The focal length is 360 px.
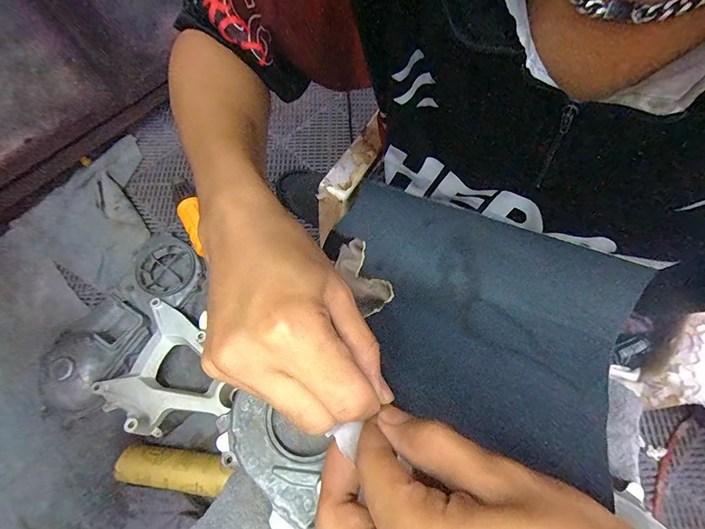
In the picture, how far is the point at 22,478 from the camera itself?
735mm

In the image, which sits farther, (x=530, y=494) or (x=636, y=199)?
(x=636, y=199)

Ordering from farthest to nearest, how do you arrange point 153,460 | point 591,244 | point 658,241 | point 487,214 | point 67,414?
point 67,414 → point 153,460 → point 487,214 → point 591,244 → point 658,241

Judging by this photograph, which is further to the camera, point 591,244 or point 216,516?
point 216,516

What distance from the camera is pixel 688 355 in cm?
36.1

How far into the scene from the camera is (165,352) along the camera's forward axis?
0.770 meters

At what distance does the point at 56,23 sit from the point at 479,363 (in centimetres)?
83.9

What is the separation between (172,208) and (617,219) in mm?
995

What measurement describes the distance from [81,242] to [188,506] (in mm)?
662

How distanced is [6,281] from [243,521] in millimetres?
933

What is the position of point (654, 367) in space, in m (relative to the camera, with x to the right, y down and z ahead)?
(0.313, 0.107, 0.376)

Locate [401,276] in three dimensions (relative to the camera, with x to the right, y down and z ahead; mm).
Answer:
(44, 11, 326)

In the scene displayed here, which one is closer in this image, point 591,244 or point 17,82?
point 591,244

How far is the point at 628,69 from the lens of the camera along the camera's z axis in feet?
0.523

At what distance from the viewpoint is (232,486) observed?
13.16 inches

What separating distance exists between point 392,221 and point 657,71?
217 mm

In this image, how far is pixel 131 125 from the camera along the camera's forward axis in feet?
3.421

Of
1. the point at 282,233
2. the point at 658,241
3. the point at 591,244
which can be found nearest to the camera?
the point at 282,233

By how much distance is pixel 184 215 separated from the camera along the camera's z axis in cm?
86.8

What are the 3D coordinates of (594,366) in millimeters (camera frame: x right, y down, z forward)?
(165, 69, 247)

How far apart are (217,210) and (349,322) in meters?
0.093

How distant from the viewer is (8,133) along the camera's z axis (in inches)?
31.57

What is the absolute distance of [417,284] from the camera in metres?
0.320
